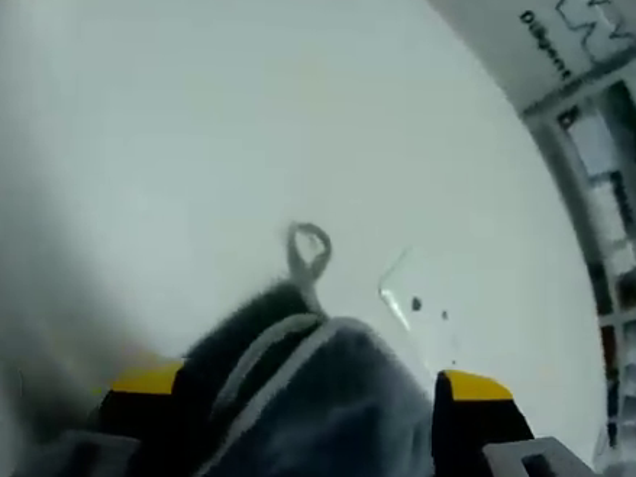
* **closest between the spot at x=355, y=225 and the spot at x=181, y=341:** The spot at x=181, y=341
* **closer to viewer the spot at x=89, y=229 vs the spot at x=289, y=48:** The spot at x=89, y=229
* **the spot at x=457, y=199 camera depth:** 27.5 centimetres
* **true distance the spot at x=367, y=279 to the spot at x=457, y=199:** 14.6 centimetres
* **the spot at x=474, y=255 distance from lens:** 26.6 centimetres
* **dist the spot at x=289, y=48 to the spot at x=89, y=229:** 20.4 centimetres
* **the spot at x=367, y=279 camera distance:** 19.3 centimetres
